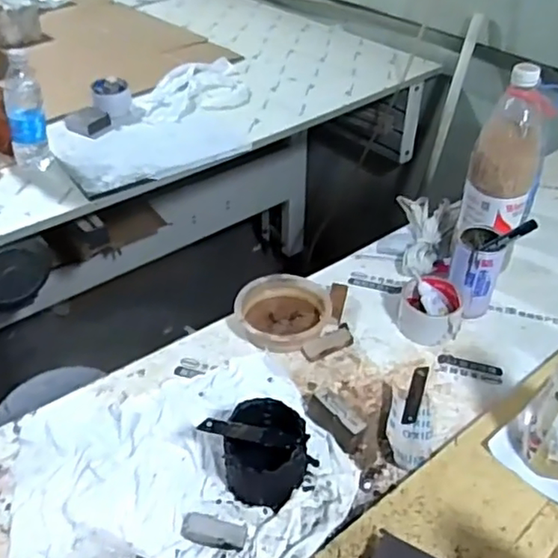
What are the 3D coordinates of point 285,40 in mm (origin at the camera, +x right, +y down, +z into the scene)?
(18, -662, 1627)

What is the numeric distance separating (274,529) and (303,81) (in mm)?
1096

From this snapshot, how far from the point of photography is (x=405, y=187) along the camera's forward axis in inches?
67.98

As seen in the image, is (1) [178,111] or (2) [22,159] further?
(1) [178,111]

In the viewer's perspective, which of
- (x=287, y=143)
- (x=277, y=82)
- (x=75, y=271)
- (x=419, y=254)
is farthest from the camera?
(x=287, y=143)

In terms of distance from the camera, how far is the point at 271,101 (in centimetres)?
132.8

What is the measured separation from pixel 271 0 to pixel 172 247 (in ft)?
2.79

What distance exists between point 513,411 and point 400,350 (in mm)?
160

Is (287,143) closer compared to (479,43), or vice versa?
(479,43)

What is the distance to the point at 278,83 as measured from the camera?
1.40m

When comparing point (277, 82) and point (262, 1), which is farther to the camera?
point (262, 1)

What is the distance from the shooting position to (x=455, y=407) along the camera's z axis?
712 mm

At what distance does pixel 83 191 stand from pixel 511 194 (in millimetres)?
712

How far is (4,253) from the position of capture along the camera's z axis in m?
1.02

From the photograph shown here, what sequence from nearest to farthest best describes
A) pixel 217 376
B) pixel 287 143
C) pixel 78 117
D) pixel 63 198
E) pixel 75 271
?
pixel 217 376
pixel 63 198
pixel 78 117
pixel 75 271
pixel 287 143

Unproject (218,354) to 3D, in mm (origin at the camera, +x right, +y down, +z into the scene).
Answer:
(-80, 100, 774)

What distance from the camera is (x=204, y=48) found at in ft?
5.19

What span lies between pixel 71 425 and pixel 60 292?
3.256 feet

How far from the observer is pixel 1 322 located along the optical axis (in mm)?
1506

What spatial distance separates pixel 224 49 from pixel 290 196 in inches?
21.19

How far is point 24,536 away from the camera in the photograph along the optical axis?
587mm

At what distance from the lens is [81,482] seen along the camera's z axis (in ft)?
2.06

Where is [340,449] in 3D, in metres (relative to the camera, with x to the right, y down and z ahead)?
(0.070, 0.192, 0.662)
